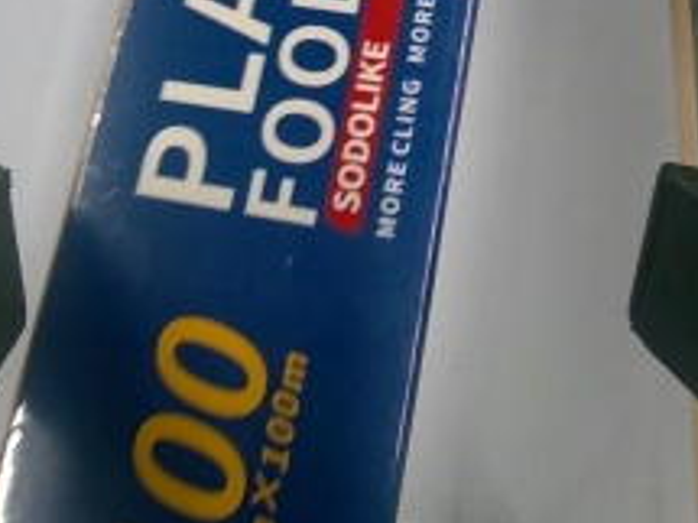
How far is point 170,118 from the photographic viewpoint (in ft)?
0.309

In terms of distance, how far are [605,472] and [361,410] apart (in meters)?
0.205

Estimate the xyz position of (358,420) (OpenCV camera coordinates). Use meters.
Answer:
(0.001, 0.019, 0.086)

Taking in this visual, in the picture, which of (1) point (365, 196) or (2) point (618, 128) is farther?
(2) point (618, 128)

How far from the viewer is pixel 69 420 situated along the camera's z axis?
86mm

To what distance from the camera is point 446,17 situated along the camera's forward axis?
96mm

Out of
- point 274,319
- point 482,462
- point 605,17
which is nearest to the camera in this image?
point 274,319

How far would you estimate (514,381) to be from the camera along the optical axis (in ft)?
0.895

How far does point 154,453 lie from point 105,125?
44 mm

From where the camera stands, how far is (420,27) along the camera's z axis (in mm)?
96

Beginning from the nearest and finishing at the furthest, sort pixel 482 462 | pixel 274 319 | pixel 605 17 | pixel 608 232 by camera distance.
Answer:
pixel 274 319
pixel 482 462
pixel 608 232
pixel 605 17

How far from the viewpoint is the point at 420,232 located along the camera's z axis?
0.090 metres

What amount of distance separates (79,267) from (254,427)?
3.0 cm

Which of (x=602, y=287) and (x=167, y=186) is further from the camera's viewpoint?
(x=602, y=287)

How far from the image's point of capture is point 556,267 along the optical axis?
28.5 centimetres

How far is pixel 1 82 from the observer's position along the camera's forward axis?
32.1 cm

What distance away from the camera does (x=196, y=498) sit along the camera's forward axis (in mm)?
85

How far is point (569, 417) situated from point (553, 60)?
0.150m

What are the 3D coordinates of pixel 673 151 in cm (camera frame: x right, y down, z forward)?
(13.1, -4.5, 29.7)

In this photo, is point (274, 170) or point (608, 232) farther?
point (608, 232)

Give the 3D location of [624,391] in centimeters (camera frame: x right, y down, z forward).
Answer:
(10.0, 4.7, 27.1)

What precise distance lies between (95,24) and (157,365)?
291 millimetres
